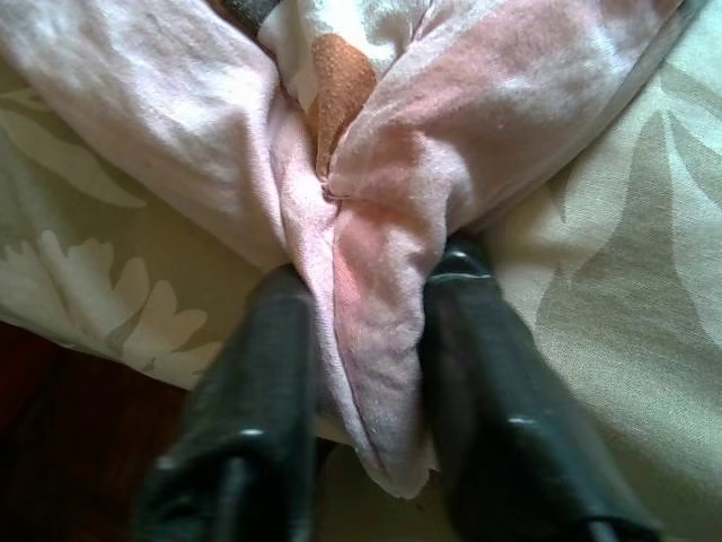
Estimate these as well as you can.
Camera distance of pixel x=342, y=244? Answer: 8.6 centimeters
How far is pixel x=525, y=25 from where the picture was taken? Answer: 7.2 centimeters
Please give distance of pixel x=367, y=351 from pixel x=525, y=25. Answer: 6.0 centimeters
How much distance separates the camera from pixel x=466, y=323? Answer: 7.4 centimeters
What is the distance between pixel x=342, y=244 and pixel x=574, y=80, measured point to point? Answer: 5.2 centimeters
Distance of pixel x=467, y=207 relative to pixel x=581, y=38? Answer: 3.5 centimeters
